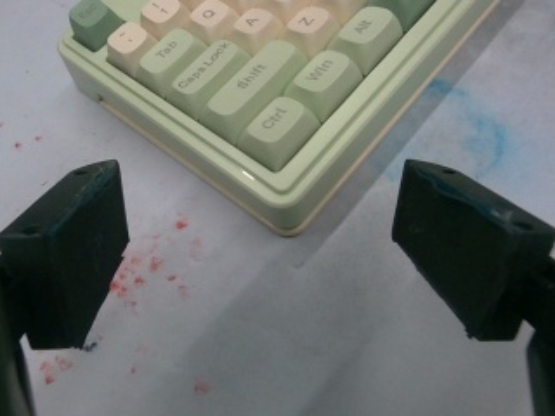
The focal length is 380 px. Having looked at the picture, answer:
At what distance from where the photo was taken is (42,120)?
18.5 cm

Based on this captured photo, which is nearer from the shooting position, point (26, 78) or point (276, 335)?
point (276, 335)

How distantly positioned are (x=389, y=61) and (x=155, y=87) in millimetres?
85

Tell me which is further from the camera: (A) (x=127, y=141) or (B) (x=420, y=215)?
(A) (x=127, y=141)

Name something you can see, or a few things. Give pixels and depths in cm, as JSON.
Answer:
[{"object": "keyboard", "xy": [247, 96], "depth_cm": 12.5}]

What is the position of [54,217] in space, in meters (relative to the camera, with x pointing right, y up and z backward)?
(-0.044, -0.002, -0.070)

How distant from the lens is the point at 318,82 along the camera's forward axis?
123mm

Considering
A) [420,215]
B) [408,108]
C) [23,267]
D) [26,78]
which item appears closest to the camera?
[23,267]

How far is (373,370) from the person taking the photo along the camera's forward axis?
11.0cm

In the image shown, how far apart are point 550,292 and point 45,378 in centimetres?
14.6

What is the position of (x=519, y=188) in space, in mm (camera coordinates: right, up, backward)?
(76, 6, -127)

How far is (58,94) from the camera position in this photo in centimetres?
19.2

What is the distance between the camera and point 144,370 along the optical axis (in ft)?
0.392

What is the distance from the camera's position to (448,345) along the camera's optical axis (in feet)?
0.360

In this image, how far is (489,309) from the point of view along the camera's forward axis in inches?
3.10

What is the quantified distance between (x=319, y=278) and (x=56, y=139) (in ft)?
0.476

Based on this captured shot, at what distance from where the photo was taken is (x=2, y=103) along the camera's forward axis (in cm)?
19.8

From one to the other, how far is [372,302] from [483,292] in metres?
0.042
